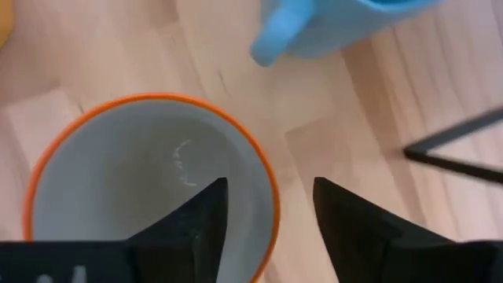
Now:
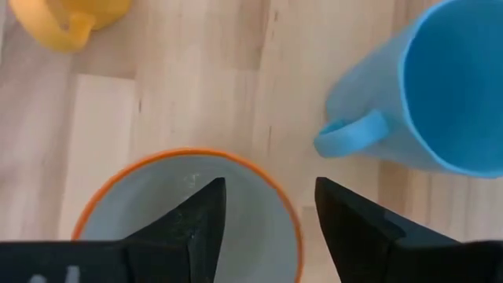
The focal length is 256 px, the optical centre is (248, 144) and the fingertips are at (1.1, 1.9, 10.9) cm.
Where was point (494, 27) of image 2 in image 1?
out of view
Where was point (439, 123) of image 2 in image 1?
out of view
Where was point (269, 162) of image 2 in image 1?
[236, 107]
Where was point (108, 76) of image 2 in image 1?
[34, 96]
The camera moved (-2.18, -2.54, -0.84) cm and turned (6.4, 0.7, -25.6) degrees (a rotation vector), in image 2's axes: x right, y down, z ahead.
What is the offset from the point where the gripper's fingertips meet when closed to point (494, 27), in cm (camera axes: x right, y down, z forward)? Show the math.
Same point in image 1: out of view, so can't triangulate
Depth by eye ≈ 13.3 cm
Right of the camera = (x − centre x) × depth ÷ focal length = (494 − 248) × 13.3 ÷ 256 = 12.8 cm
Down from the camera = (y − centre y) × depth ÷ focal length = (27 − 144) × 13.3 ÷ 256 = -6.1 cm
Offset = (right, down, depth) − fingertips = (12.8, -6.1, 13.3) − (1.1, 1.9, 10.9) = (11.7, -8.0, 2.4) cm
Would the fingertips close on that exact spot? no
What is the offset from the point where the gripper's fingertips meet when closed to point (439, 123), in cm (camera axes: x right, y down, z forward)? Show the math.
Same point in image 1: out of view, so can't triangulate
Depth by eye ≈ 17.3 cm
Right of the camera ≈ 13.1 cm
Down from the camera ≈ -1.4 cm
Offset = (right, down, depth) − fingertips = (13.1, -1.4, 17.3) − (1.1, 1.9, 10.9) = (12.0, -3.3, 6.4) cm
Would the fingertips close on that exact spot? no
